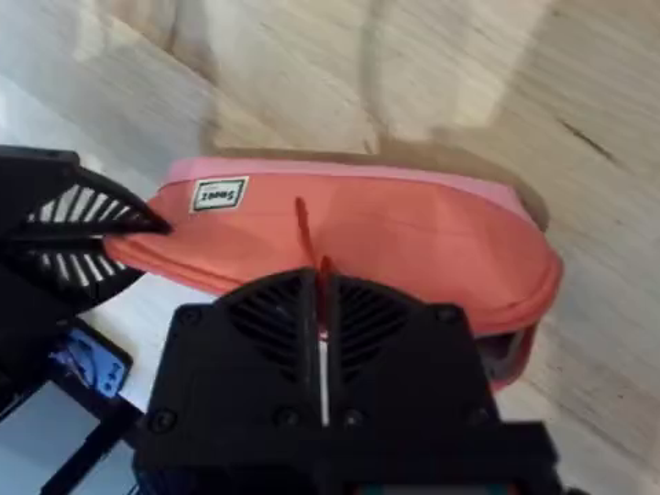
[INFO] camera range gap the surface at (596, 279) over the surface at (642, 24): 6.0 cm
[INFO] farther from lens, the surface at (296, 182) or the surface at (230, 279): The surface at (296, 182)
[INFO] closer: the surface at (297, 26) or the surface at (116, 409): The surface at (297, 26)
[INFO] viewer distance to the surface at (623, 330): 27.2 cm
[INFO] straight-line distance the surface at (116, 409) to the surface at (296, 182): 149.6 cm
